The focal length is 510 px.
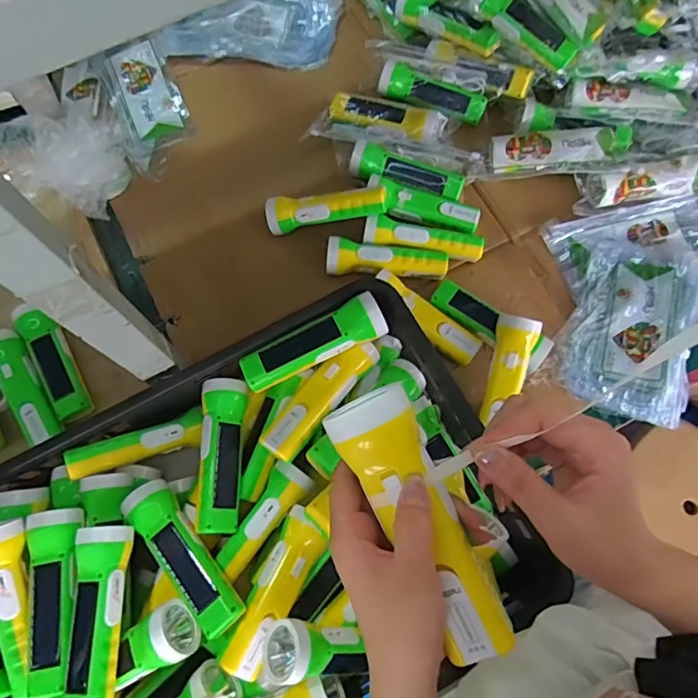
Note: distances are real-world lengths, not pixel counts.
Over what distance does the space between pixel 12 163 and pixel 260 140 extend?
34.0 cm

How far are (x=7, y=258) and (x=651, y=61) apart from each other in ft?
2.80

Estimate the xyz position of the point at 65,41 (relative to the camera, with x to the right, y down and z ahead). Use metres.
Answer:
(-0.147, -0.160, 0.265)

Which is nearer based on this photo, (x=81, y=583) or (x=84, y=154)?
(x=81, y=583)

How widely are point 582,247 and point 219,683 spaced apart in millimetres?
717

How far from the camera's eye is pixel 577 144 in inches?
28.95

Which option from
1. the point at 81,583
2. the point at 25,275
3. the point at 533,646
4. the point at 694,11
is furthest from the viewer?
the point at 694,11

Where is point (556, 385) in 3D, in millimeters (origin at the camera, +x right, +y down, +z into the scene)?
(280, 50, 691)

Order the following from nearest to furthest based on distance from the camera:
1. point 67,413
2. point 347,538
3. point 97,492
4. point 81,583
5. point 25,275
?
point 347,538
point 25,275
point 81,583
point 97,492
point 67,413

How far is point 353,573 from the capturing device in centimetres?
29.1

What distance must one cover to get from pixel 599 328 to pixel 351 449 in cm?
55.0

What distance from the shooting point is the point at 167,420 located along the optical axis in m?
0.62

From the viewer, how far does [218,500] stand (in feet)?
1.79

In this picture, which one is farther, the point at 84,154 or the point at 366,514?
the point at 84,154

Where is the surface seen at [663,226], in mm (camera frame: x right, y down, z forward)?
(469, -183, 762)

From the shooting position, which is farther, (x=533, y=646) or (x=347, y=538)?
(x=533, y=646)

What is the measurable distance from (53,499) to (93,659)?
0.610 feet

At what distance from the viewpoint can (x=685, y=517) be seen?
2.912ft

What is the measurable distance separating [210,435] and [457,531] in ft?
1.12

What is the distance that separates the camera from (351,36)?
2.861ft

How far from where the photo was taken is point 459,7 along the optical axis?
30.14 inches

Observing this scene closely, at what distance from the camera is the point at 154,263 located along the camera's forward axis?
741 mm

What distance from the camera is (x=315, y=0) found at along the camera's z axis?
86.5 centimetres
